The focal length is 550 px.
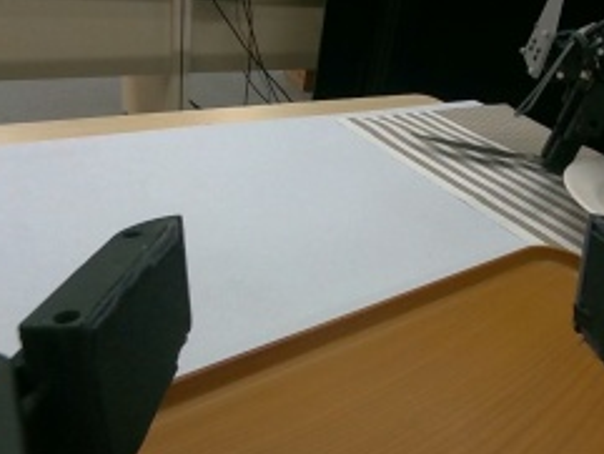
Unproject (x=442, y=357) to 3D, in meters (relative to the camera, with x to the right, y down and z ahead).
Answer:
(0.077, 0.071, 0.295)

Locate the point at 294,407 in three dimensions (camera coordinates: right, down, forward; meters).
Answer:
(-0.003, 0.083, 0.256)

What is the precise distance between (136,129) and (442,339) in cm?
36.5

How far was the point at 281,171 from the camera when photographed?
0.483 meters

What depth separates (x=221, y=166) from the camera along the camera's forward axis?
474 mm

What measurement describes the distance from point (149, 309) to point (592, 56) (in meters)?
0.493

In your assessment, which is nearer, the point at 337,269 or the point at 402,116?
the point at 337,269

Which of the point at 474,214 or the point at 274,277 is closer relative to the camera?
the point at 274,277

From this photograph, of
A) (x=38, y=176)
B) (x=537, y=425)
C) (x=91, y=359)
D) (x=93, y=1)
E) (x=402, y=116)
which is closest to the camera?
(x=91, y=359)

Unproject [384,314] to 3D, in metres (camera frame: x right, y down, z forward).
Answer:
(0.048, 0.050, 0.313)

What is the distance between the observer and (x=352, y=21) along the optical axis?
117.7cm

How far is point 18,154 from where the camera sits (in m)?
0.449

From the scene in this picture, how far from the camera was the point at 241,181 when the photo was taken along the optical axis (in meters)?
0.454

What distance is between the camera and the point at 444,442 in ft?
0.810

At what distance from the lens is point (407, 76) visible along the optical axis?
110.0cm

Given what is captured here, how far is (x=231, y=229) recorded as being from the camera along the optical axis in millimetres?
392

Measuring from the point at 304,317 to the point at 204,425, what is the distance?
9.4 cm

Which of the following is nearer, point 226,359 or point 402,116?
point 226,359

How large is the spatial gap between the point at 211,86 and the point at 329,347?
1.211 meters

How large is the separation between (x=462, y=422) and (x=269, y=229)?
0.638ft

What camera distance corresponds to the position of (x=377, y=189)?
1.565 ft

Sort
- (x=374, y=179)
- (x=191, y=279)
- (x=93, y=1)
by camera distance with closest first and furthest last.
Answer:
(x=191, y=279) → (x=374, y=179) → (x=93, y=1)
